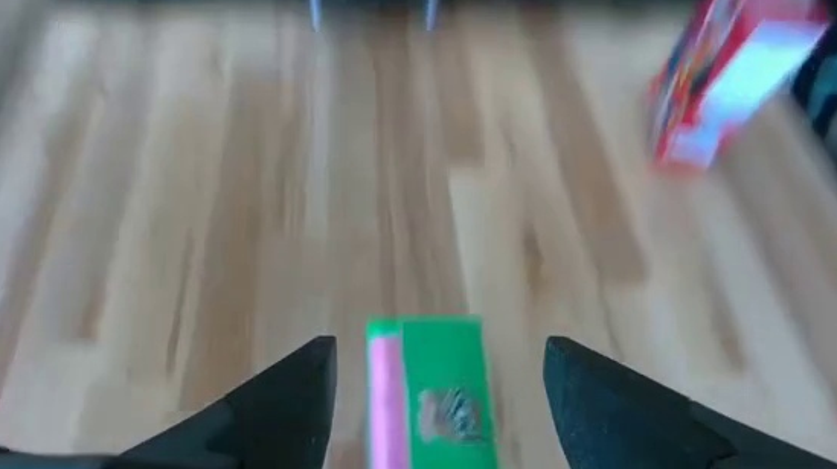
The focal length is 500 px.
> How far apart are the jaw tips and the red box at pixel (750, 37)?
A) 59.8 centimeters
B) 31.6 centimeters
B)
